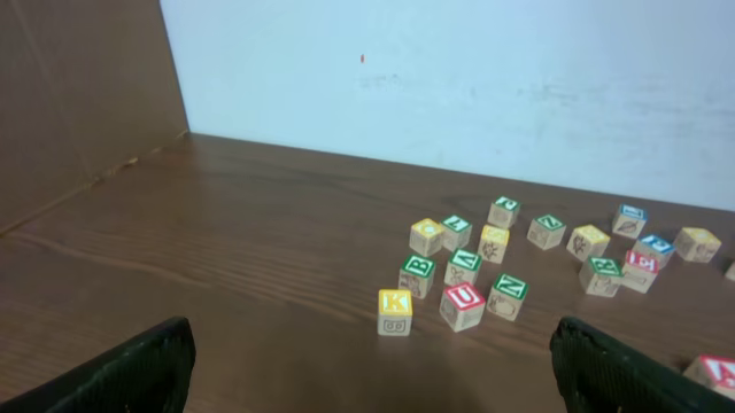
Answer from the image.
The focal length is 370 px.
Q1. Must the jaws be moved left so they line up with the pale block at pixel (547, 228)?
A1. No

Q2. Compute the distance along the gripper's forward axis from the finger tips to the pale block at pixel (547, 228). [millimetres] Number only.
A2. 323

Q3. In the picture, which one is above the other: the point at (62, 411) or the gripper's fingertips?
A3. The gripper's fingertips

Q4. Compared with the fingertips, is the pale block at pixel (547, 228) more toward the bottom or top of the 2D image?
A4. Top

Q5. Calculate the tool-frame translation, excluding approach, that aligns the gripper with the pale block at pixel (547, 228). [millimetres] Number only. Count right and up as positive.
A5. [214, -150]

